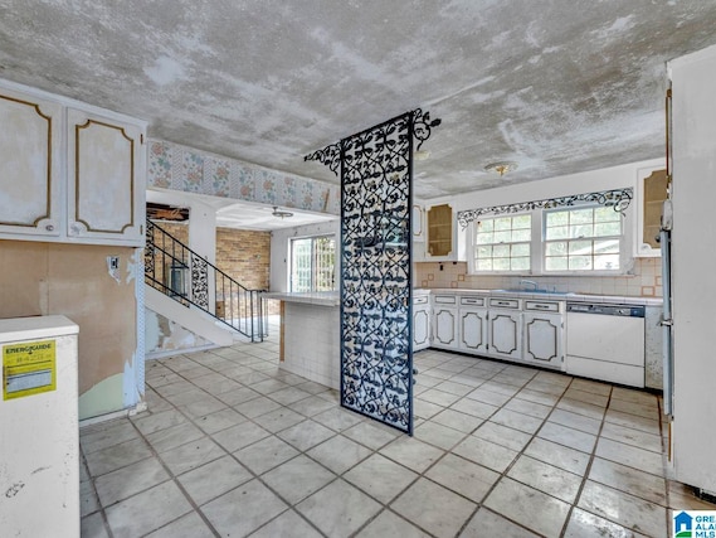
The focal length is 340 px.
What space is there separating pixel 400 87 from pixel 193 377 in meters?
3.38

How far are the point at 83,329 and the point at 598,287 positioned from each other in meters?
5.23

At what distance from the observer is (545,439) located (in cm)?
245

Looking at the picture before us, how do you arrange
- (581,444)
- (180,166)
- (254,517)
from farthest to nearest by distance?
(180,166) → (581,444) → (254,517)

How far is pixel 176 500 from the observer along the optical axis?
5.55 ft

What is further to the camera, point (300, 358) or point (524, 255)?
point (524, 255)

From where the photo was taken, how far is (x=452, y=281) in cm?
547

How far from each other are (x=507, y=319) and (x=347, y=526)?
3348 millimetres

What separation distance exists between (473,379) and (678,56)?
2.96m

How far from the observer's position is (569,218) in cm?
448

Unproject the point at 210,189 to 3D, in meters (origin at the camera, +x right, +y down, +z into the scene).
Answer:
(-1.50, -0.80, 3.37)

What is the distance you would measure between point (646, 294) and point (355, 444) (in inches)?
145

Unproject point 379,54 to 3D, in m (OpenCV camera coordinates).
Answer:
(0.11, -1.19, 1.90)

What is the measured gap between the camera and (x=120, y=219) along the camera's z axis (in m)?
2.50

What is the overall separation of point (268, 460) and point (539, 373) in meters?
3.23

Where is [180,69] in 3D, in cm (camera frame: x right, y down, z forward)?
(-108, -120, 200)

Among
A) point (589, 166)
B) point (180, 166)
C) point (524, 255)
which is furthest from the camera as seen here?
point (524, 255)

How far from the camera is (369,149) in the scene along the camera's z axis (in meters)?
2.84

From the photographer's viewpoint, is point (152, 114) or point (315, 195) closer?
point (152, 114)

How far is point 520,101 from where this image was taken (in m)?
2.51

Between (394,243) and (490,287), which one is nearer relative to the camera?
(394,243)

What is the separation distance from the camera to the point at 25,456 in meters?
1.23

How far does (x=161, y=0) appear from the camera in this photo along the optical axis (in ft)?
4.84
